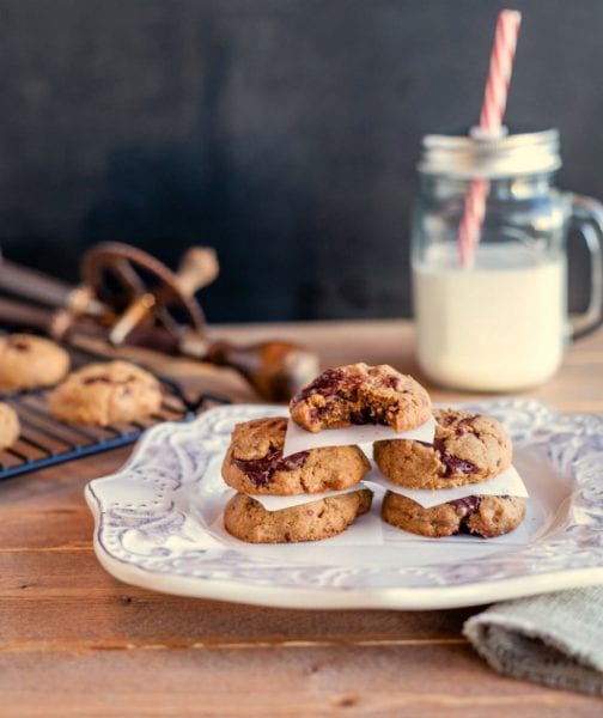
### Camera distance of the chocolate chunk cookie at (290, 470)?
72.8 centimetres

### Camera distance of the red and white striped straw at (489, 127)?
96.1 centimetres

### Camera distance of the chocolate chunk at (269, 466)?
73.0 centimetres

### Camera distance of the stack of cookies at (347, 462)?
73.6 centimetres

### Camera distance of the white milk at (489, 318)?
99.0 centimetres

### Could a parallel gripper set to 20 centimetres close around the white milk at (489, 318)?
yes

